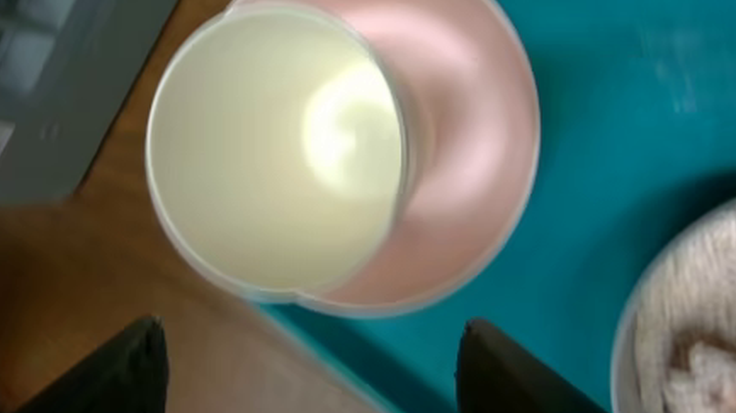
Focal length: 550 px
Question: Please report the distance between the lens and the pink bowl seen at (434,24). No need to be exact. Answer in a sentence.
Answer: The pink bowl lies at roughly 7 in from the camera.

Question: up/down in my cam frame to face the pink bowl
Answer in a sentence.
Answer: For the jaws to point directly at the pink bowl, the camera frame direction is up.

